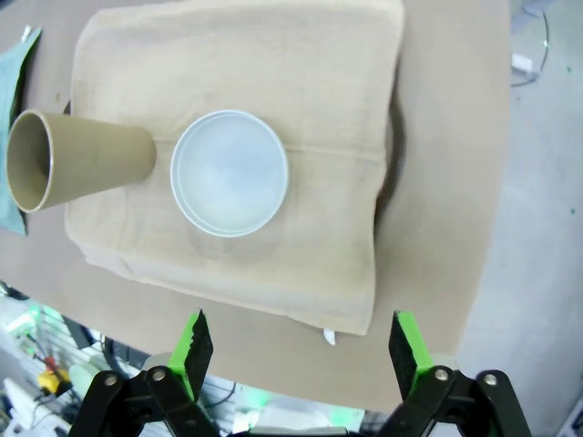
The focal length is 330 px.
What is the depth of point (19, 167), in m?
0.229
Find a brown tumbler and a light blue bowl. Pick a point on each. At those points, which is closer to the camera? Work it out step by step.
Brown tumbler: pixel (64, 158), depth ~ 21.4 cm
Light blue bowl: pixel (230, 161), depth ~ 31.7 cm
Compare the depths: 21.4 < 31.7
Closer: brown tumbler
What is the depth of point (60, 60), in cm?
37.1
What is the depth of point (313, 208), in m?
0.329
